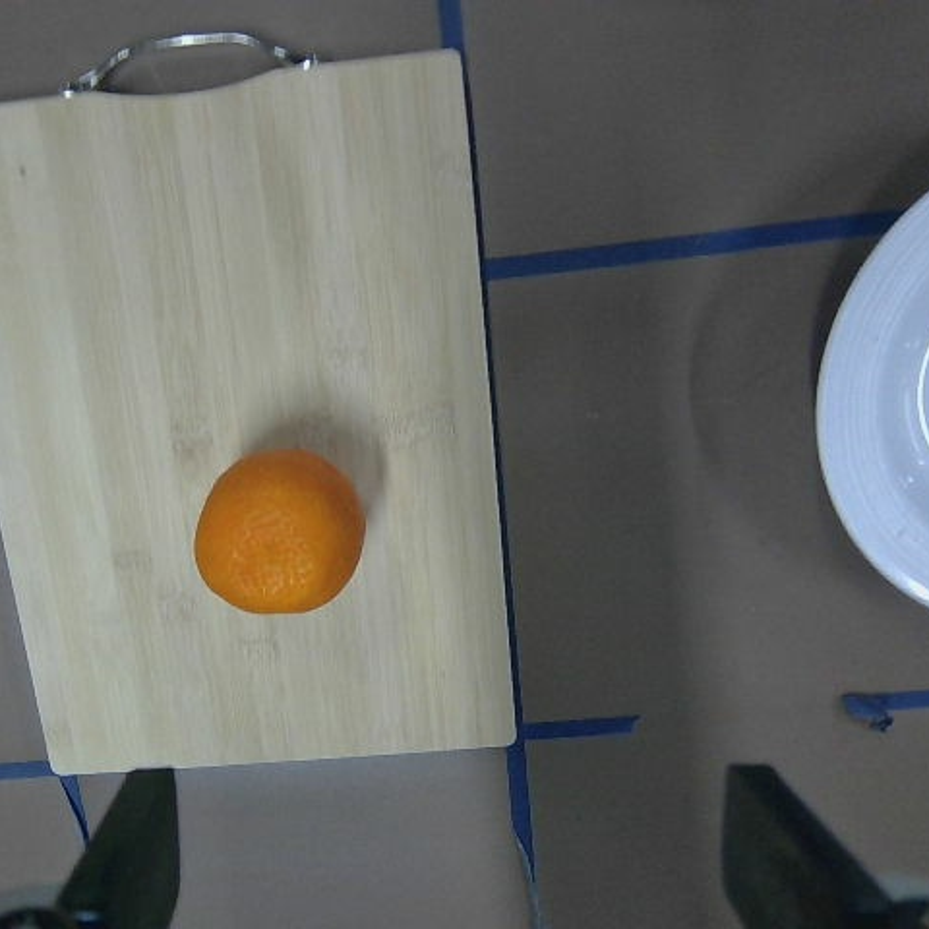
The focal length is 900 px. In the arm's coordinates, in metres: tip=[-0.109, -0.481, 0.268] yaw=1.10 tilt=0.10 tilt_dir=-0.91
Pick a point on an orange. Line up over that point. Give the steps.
Orange: at (279, 531)
Going straight down, the gripper lands at: (427, 475)
Offset right in the picture ≈ -0.059 m
Offset up in the picture ≈ -0.008 m
Picture right, in the arm's axes = (cos(yaw), sin(yaw)) = (cos(1.10), sin(1.10)) = (0.454, 0.891)
Picture up, in the arm's axes = (-sin(yaw), cos(yaw)) = (-0.891, 0.454)
Move = offset right × picture right + offset up × picture up = -0.059 × (0.454, 0.891) + (-0.008) × (-0.891, 0.454) = (-0.020, -0.056) m
New position = tip + move = (-0.109, -0.481) + (-0.020, -0.056) = (-0.129, -0.537) m
Length of the move = √((-0.020)² + (-0.056)²) = 0.059 m
Lined up already (within 0.02 m)? 0.059 ≥ 0.02, so no
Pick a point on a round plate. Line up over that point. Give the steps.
Round plate: at (902, 376)
Going straight down, the gripper lands at: (427, 475)
Offset right in the picture ≈ 0.209 m
Offset up in the picture ≈ 0.043 m
Picture right, in the arm's axes = (cos(yaw), sin(yaw)) = (cos(1.10), sin(1.10)) = (0.454, 0.891)
Picture up, in the arm's axes = (-sin(yaw), cos(yaw)) = (-0.891, 0.454)
Move = offset right × picture right + offset up × picture up = 0.209 × (0.454, 0.891) + 0.043 × (-0.891, 0.454) = (0.057, 0.206) m
New position = tip + move = (-0.109, -0.481) + (0.057, 0.206) = (-0.052, -0.275) m
Length of the move = √(0.057² + 0.206²) = 0.214 m
Lined up already (within 0.02 m)? 0.214 ≥ 0.02, so no
